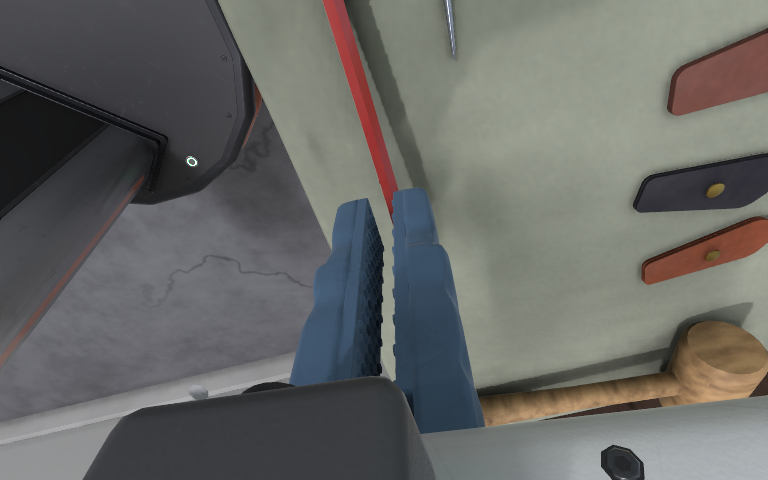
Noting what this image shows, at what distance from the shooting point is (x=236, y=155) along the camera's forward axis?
68.1 cm

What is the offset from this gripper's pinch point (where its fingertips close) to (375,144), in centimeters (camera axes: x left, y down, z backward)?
(0.1, -3.1, -1.1)

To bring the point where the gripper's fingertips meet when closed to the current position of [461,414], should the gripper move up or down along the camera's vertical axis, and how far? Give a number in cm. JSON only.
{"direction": "down", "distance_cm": 3.5}

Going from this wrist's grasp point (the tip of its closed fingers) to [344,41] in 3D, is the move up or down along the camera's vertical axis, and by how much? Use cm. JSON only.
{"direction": "up", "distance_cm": 6.1}

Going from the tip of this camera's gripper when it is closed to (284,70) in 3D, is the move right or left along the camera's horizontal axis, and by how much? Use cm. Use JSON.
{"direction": "left", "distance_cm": 3.7}

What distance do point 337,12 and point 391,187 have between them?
65 mm

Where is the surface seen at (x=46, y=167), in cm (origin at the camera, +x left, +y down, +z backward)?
(42.9, -9.2, -48.0)

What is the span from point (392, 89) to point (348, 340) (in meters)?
0.12

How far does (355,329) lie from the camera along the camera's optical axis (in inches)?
3.31

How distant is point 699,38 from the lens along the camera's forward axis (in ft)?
0.52

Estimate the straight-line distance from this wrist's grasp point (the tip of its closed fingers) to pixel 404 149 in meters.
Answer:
0.06

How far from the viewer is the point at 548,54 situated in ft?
0.52

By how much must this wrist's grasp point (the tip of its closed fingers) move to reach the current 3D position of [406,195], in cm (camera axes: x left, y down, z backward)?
(-1.0, -0.8, 1.3)

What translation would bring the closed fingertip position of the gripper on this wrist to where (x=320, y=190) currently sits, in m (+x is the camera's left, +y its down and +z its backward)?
(0.029, -0.018, -0.050)

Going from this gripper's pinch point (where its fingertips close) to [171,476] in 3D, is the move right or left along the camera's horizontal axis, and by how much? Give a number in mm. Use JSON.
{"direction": "left", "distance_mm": 16}

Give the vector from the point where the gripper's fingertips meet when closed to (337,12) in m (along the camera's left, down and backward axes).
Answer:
(0.013, -0.068, 0.012)

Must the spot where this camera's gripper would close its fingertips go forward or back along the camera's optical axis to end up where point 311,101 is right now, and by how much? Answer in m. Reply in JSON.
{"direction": "forward", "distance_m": 0.023}

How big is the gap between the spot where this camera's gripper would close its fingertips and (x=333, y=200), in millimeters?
61

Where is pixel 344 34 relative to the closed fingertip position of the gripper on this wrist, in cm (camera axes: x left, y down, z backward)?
(1.1, -6.3, 0.9)
